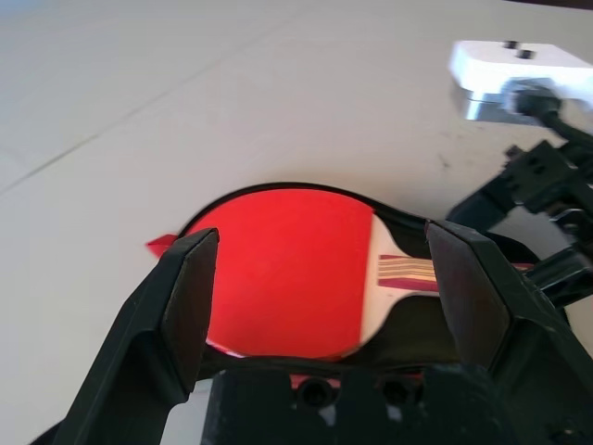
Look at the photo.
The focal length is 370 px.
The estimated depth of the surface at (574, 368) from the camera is 6.6 cm.
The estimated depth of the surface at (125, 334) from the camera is 7.5 cm.
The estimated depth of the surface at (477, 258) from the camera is 9.4 cm.
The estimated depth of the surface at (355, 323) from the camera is 24.9 cm.
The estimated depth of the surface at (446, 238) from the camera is 11.0 cm.
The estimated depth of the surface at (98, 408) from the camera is 6.3 cm.
